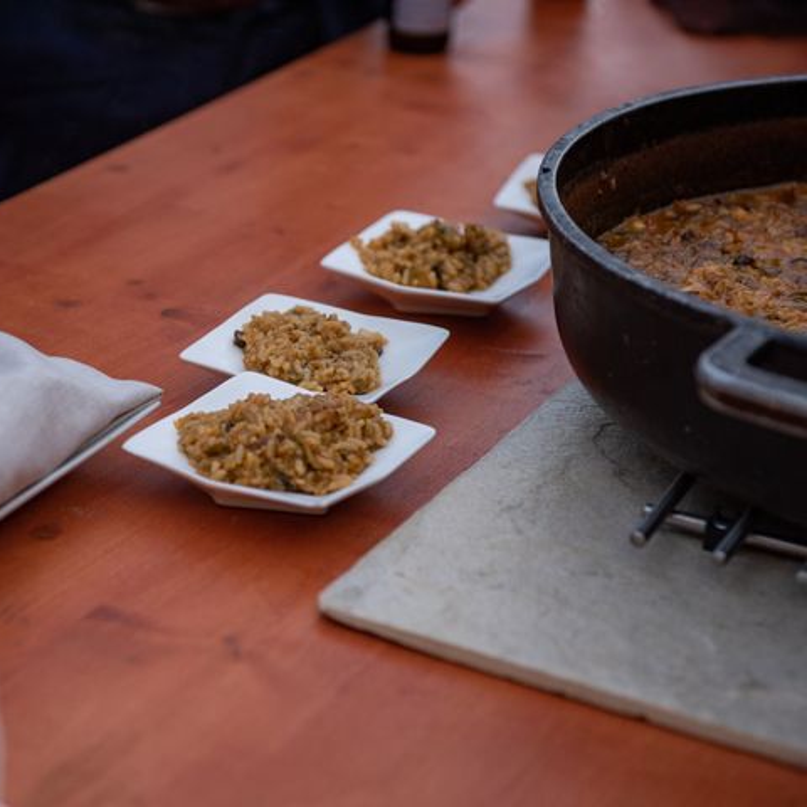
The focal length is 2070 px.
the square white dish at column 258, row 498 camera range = 109.2 cm.
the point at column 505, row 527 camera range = 109.0 cm.
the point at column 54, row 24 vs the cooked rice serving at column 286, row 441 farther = The point at column 54, row 24.
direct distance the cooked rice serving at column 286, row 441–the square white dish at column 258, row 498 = 3.4 cm.
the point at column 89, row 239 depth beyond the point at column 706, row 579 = 41.5 cm.
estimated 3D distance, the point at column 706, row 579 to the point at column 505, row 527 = 10.9 cm.
